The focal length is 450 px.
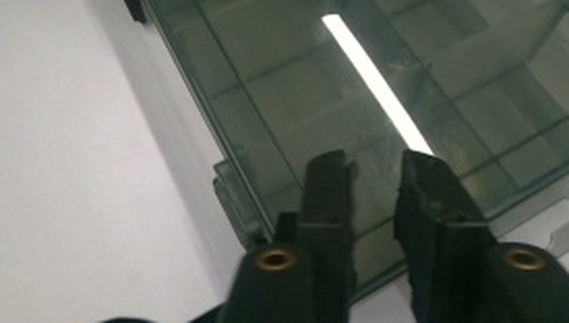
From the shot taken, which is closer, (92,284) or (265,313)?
(265,313)

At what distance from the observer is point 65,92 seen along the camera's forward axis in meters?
0.191

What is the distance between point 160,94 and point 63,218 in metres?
0.058

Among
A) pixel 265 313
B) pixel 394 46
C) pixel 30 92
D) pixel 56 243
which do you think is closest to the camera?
pixel 265 313

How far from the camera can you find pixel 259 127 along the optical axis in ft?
0.574

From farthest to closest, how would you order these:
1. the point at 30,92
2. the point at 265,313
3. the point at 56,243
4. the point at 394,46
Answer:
the point at 30,92 → the point at 56,243 → the point at 394,46 → the point at 265,313

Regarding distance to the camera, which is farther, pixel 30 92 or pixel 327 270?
pixel 30 92

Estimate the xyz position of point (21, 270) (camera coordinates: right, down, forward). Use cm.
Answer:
(-8.8, 3.7, 16.3)

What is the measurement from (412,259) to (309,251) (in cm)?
2.3

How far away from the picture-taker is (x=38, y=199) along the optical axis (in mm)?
173

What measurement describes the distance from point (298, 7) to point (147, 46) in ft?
0.236

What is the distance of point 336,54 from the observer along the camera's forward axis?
0.187 metres

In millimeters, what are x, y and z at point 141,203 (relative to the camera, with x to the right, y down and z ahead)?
(-51, 15, 169)

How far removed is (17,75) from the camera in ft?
0.641

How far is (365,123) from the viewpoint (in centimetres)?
12.5

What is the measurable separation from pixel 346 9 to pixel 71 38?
11.8cm

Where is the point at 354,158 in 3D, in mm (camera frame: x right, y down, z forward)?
(18, -1, 113)

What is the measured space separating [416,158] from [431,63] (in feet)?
0.179

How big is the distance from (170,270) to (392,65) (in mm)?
103

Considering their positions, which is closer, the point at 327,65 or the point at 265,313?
the point at 265,313

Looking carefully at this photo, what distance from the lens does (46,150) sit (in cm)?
18.1

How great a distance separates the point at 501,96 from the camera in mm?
172

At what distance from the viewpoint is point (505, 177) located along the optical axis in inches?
4.62
